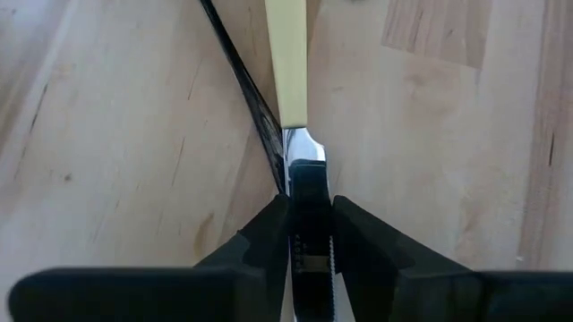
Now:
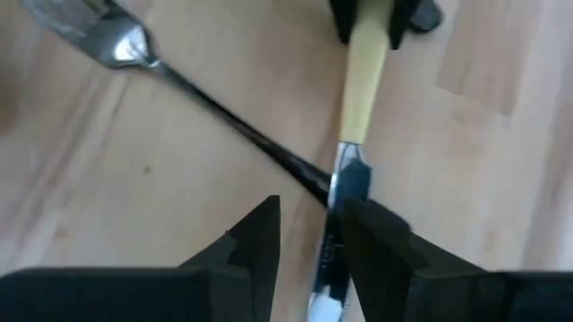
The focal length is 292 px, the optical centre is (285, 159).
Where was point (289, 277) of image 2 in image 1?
hidden
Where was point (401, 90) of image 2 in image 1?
[343, 49]
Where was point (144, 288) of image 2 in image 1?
on the gripper
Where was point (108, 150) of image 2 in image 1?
[18, 150]
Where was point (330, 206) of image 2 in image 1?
moved
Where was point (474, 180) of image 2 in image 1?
[444, 145]
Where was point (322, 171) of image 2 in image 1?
moved
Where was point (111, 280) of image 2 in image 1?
on the gripper
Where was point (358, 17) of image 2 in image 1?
moved
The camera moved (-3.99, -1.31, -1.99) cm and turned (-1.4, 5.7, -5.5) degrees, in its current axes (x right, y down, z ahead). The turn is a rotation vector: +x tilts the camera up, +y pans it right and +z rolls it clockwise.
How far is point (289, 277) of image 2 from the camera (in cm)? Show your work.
Same point in image 1: hidden, so can't triangulate
Depth by eye: about 12.5 cm
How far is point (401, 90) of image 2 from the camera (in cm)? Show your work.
Same point in image 1: (343, 49)
Lens distortion: small
Without the rotation = (343, 49) rotated by (1.4, -5.7, 5.5) degrees = (324, 47)
Shift in x = 324 - 401 = -77 px
Pixels from centre = 324 - 285 = 39 px
Depth = (focal length * move right - pixels from centre * move ahead) / shift = (292 * (-3.99) - 39 * (-1.99)) / (-77) = (-1165.08 - (-77.61)) / (-77) = -1087.47 / (-77) = 14.1 cm
